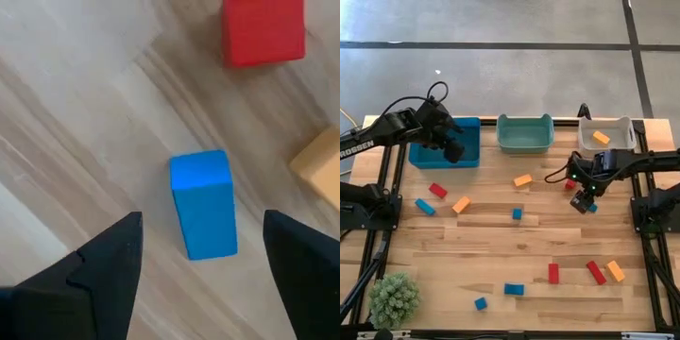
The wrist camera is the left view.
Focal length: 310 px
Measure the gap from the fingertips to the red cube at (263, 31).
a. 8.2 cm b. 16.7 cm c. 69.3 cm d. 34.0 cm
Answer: a
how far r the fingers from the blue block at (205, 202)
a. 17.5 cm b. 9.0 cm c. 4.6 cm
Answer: c
